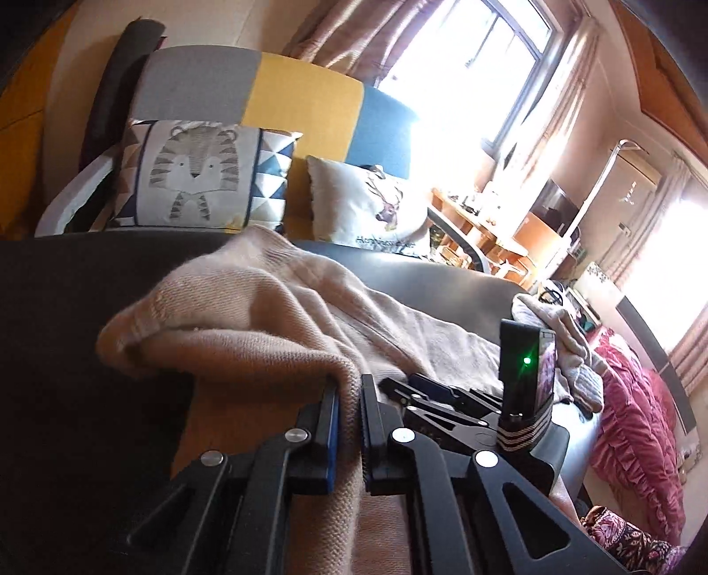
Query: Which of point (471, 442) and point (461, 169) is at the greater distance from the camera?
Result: point (461, 169)
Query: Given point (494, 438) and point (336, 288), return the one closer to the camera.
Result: point (494, 438)
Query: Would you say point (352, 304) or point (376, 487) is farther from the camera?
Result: point (352, 304)
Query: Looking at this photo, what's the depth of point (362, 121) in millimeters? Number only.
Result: 794
